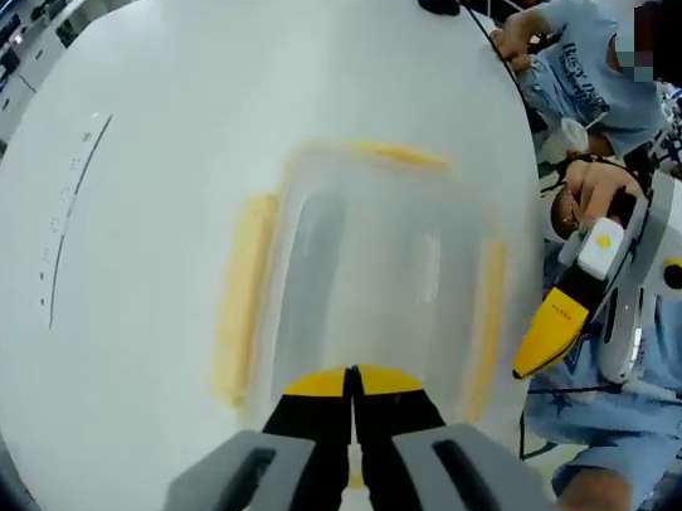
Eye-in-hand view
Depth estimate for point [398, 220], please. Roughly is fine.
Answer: 22 centimetres
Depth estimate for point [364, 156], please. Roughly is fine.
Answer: 23 centimetres
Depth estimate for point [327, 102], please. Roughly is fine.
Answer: 24 centimetres
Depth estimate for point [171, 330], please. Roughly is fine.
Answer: 19 centimetres
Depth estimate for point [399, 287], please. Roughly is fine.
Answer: 21 centimetres
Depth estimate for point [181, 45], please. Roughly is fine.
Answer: 25 centimetres
